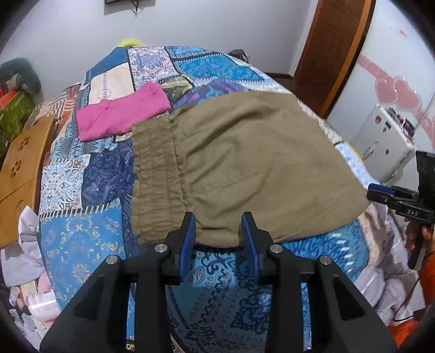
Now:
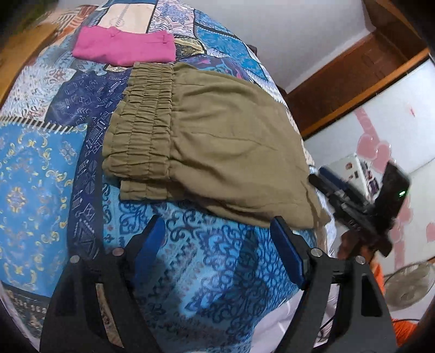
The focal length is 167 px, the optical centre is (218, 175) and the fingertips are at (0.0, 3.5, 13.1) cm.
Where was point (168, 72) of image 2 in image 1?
[166, 127]
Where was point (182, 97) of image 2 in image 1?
[186, 158]
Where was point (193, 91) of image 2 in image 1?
[195, 146]
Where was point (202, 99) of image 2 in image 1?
[205, 150]
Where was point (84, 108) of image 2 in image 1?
[111, 185]
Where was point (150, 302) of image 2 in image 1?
[201, 326]
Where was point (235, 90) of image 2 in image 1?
[236, 119]
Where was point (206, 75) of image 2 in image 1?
[202, 117]
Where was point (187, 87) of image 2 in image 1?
[188, 142]
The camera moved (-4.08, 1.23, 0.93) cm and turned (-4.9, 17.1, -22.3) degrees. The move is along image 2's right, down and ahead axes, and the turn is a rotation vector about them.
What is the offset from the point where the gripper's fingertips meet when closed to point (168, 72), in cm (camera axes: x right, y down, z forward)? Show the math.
In image 1: (166, 127)
Lens distortion: too large to triangulate
Depth ≈ 18.1 cm
Right of the camera ≈ -6.5 cm
Down from the camera ≈ -13.5 cm
From the fingertips = (right, down, depth) − fingertips = (-6.5, -13.5, 18.1) − (0.0, 3.5, 13.1) = (-6.5, -17.0, 5.0) cm
Would the fingertips close on that exact spot? no
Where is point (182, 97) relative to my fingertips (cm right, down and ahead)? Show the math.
In image 1: (186, 158)
Lens distortion: too large to triangulate
Depth ≈ 16.9 cm
Right of the camera ≈ -4.0 cm
Down from the camera ≈ -8.6 cm
From the fingertips = (right, down, depth) − fingertips = (-4.0, -8.6, 16.9) − (0.0, 3.5, 13.1) = (-4.0, -12.1, 3.8) cm
Would the fingertips close on that exact spot? no
